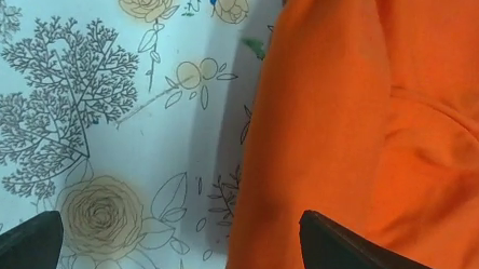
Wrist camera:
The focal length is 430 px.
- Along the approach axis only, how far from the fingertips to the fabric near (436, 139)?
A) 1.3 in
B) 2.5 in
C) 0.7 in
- B
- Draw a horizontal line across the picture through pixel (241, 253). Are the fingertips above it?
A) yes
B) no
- A
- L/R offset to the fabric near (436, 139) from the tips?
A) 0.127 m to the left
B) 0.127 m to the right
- B
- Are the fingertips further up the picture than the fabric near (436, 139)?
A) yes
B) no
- B
